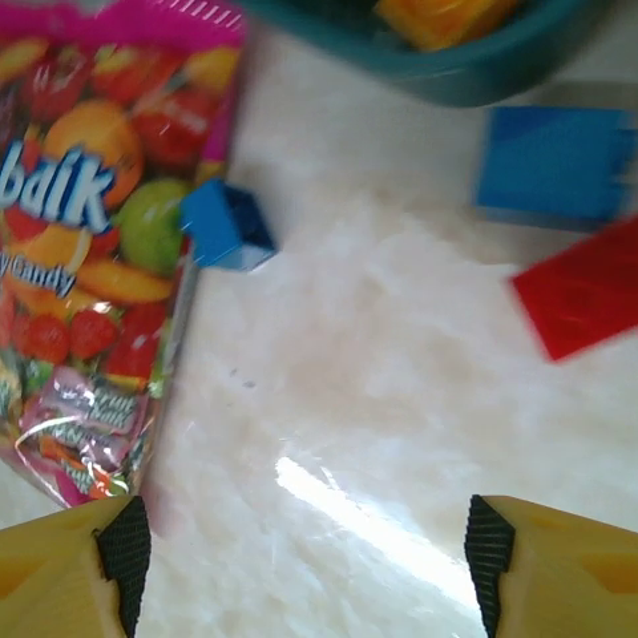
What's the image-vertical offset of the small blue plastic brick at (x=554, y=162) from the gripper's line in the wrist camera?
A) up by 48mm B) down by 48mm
A)
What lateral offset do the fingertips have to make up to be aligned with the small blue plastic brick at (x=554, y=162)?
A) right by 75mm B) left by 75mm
A)
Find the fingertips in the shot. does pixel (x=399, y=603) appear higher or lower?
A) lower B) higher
A)
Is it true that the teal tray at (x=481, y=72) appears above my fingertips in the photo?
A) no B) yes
B)
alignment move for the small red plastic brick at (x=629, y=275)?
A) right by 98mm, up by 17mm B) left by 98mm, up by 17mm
A)
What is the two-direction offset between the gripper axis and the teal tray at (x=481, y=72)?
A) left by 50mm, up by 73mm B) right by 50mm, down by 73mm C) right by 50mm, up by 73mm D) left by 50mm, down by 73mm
C)
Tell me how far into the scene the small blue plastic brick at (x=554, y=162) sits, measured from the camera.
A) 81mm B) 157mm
B)
